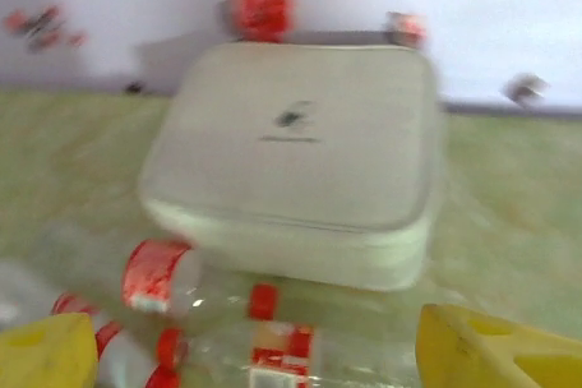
### The red-and-white label at (153, 259), relative to the gripper: left side or right side?
Left.

### How far forward must the end effector still travel before its fingertips draw level with the red-and-white label at (153, 259)? No need to be exact.
28 cm.

